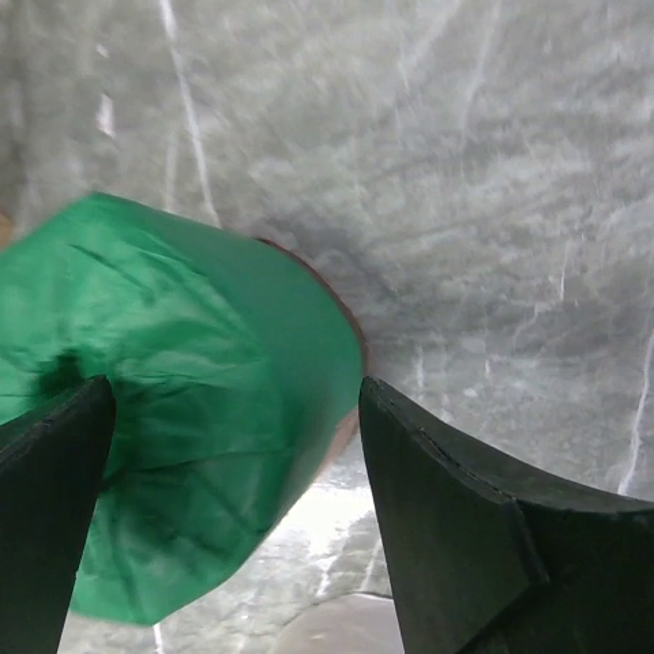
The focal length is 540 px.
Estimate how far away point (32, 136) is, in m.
0.28
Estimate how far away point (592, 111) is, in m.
0.18
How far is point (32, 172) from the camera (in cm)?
28.3
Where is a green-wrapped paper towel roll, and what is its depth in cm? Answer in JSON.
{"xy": [225, 350], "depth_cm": 12.3}
